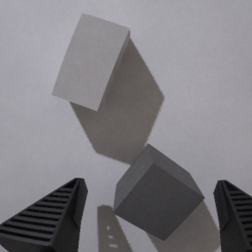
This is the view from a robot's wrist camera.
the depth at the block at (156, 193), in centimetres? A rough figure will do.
Looks like 10 cm.
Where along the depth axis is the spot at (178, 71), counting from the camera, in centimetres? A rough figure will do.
Around 12 cm.
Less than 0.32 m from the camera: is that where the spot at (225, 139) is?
yep
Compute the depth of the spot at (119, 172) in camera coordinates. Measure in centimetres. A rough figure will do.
14 cm, roughly.
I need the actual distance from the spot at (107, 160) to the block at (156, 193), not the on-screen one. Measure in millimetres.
Close to 43 mm.
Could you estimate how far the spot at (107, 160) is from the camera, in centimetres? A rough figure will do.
It's roughly 13 cm from the lens.
